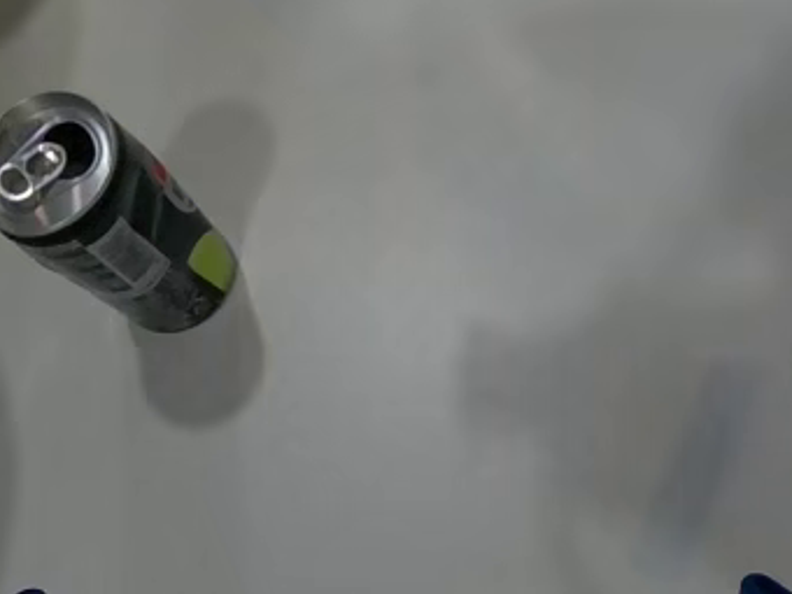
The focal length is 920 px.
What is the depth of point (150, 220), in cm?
32.0
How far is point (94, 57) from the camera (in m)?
0.440
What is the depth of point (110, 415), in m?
0.381
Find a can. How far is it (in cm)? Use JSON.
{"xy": [68, 185], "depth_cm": 29.3}
